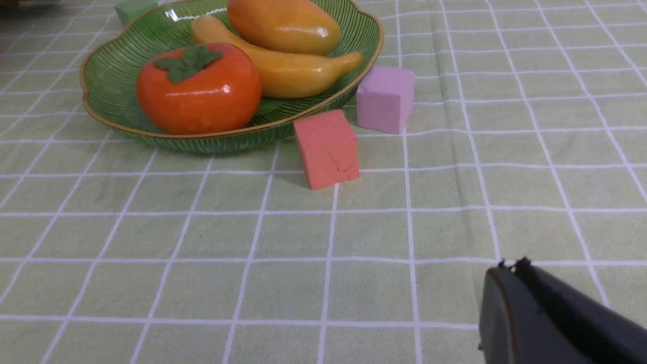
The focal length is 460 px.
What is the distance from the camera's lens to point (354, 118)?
365mm

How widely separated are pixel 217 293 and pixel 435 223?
134 mm

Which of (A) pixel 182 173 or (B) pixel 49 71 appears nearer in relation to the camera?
(A) pixel 182 173

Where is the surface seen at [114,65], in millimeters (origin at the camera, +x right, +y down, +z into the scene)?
(-191, -109, 404)

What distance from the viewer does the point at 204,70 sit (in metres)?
0.322

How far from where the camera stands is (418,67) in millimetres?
412

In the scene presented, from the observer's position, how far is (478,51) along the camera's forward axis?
0.421 m

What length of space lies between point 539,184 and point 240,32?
0.301m

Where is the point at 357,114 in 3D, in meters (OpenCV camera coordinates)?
(0.018, -0.058, 0.349)

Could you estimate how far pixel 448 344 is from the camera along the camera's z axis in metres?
0.223

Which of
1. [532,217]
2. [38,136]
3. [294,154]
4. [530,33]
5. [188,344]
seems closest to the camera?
[188,344]

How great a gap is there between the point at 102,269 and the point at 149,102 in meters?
0.116

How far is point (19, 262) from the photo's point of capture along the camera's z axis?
0.288 m

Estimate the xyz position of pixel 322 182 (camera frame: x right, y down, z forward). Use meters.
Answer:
(-0.007, -0.005, 0.308)

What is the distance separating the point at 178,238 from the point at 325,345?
0.397 ft

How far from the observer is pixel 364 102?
339 mm

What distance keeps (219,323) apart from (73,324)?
0.270 feet

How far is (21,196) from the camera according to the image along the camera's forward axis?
1.090 ft

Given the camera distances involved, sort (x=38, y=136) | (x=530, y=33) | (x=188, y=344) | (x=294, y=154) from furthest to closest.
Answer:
1. (x=530, y=33)
2. (x=38, y=136)
3. (x=294, y=154)
4. (x=188, y=344)

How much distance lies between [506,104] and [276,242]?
0.212 meters

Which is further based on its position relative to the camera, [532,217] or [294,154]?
[294,154]

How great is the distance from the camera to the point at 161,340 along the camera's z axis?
0.241 meters
